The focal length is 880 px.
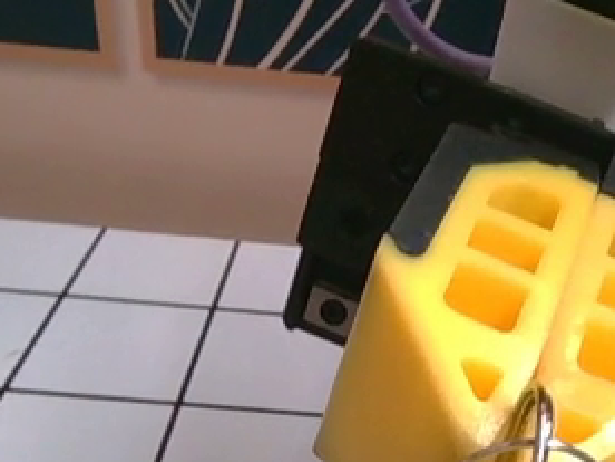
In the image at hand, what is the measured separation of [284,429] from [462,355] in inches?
16.22

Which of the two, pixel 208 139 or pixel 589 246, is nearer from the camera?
pixel 589 246

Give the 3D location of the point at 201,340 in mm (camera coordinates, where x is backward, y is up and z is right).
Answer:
(-574, -70, -66)

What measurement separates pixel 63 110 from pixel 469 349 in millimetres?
665

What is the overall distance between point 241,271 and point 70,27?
222 mm

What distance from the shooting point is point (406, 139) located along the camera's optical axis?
16.3cm

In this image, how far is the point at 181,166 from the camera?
2.407 feet

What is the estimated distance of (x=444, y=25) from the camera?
661 millimetres

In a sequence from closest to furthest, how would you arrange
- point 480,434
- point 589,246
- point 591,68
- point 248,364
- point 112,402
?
point 480,434 → point 589,246 → point 591,68 → point 112,402 → point 248,364

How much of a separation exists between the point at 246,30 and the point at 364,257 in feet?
1.751

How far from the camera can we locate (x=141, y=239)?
0.683 meters

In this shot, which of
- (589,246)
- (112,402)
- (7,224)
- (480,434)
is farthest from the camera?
(7,224)

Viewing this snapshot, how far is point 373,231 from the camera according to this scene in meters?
0.173

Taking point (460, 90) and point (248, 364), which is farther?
point (248, 364)

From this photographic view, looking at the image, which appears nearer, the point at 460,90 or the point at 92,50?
the point at 460,90

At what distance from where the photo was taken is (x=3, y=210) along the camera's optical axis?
2.506ft

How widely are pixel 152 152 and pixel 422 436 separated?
0.651 m

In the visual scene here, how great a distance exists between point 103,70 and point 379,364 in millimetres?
637

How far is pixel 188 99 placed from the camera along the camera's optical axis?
2.337 ft

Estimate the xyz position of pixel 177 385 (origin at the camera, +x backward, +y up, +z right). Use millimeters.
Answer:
(-535, -92, -76)

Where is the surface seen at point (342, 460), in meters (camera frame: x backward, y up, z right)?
(-0.116, -0.031, 0.005)

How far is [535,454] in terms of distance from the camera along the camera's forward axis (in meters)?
0.091

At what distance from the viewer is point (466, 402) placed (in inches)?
3.84
